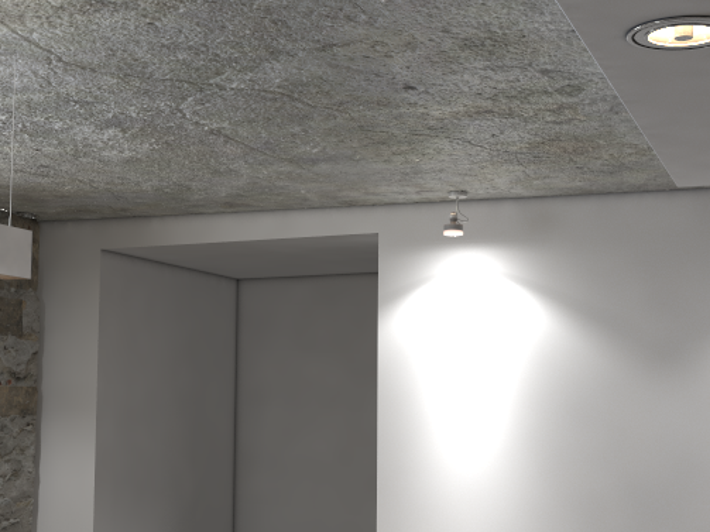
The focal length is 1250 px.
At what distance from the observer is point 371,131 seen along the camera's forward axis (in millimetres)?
3732

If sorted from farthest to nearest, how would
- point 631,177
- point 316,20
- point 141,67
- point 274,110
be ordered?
1. point 631,177
2. point 274,110
3. point 141,67
4. point 316,20

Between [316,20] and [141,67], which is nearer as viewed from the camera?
[316,20]

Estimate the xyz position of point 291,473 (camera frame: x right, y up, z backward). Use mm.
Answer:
(-333, -1090, -6562)

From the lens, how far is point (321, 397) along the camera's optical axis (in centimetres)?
655

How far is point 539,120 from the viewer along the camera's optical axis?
140 inches

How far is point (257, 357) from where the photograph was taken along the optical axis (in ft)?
22.0

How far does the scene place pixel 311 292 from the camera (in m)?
6.63

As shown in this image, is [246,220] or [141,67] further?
[246,220]

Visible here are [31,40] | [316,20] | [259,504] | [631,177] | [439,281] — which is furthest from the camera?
[259,504]

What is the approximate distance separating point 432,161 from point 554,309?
37.3 inches

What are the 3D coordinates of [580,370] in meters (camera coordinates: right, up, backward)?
(0.86, -0.40, -4.72)

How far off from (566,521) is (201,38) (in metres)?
2.64

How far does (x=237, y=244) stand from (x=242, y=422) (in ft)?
5.21

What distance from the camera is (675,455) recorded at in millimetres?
4569

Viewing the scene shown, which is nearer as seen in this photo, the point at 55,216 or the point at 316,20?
the point at 316,20

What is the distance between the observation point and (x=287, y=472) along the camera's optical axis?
6574 millimetres

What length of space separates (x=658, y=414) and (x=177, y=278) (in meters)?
2.58

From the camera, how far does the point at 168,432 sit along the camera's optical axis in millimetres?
6030

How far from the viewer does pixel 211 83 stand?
3.22m

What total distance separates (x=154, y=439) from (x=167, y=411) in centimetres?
18

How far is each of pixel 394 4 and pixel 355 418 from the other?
4.14 metres

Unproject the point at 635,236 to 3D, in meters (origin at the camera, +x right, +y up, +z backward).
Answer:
(1.06, 0.11, -4.70)
